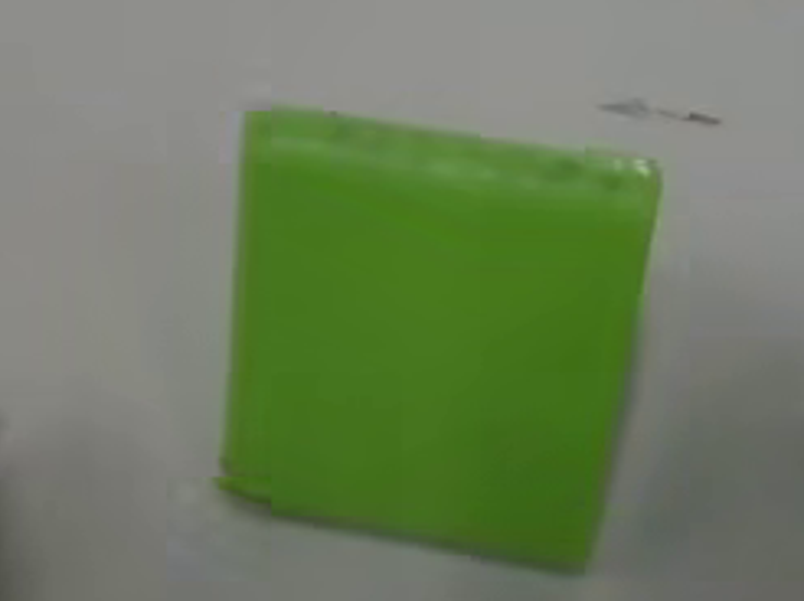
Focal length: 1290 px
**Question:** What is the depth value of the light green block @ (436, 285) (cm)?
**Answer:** Somewhere near 9.3 cm.

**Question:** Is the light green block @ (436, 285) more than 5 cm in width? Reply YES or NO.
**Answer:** NO

